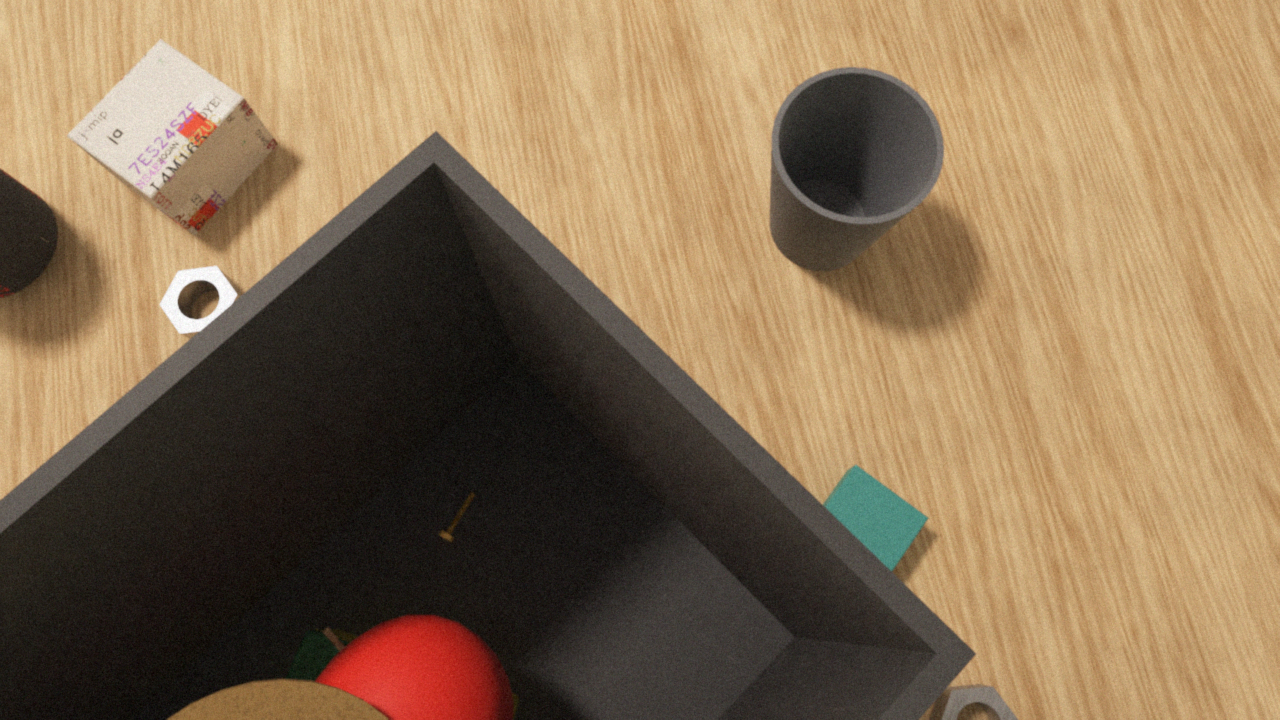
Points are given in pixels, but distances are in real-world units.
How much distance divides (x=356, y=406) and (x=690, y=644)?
0.192 m

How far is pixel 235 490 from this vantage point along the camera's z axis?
337 millimetres

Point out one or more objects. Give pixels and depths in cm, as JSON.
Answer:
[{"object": "nut", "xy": [191, 291], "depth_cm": 48.4}, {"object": "bolt", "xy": [456, 519], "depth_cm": 45.7}]

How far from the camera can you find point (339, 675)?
0.342 metres

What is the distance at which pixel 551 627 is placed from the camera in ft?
1.476

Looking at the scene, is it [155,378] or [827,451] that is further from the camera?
[827,451]

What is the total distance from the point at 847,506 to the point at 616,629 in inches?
4.76

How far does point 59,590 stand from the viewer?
0.293 meters

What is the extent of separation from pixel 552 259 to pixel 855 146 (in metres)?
0.259

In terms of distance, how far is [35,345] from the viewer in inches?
19.11

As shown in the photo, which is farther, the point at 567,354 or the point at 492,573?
the point at 492,573

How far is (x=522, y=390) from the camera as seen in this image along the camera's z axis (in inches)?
18.84

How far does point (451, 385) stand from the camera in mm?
431

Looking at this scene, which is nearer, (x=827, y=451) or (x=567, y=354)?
(x=567, y=354)

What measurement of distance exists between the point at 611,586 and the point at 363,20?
333 mm

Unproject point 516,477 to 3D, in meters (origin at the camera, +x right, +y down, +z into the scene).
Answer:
(-0.059, 0.056, 0.468)

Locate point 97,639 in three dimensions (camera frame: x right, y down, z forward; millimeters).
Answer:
(-191, 98, 342)

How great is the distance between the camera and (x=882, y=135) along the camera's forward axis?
45.8 centimetres
